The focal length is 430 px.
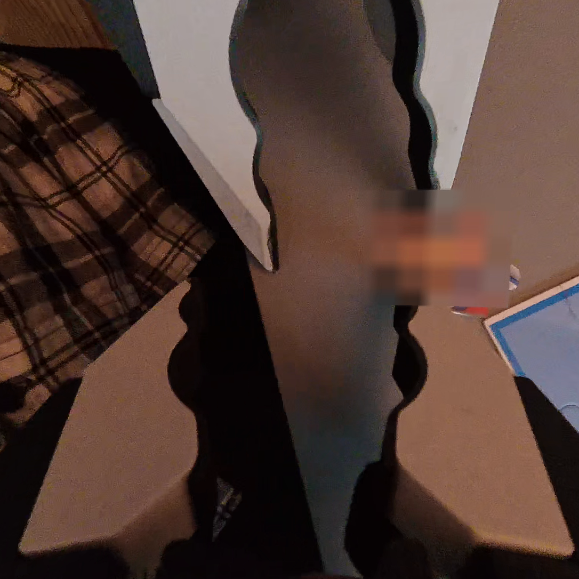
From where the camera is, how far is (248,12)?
18.8 centimetres

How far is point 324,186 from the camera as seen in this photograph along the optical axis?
0.167 m

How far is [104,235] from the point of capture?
0.257 meters

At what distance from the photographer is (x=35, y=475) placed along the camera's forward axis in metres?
0.068

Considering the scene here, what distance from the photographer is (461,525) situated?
6.0cm

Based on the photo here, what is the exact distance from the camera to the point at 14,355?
0.158m

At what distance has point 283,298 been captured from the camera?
0.155 m

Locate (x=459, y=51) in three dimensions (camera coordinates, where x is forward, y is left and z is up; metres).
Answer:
(0.117, -0.045, 0.062)

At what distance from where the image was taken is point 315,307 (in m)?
0.154

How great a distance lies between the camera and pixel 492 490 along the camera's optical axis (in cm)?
6.5

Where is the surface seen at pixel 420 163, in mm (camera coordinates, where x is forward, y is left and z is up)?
(138, -42, 39)
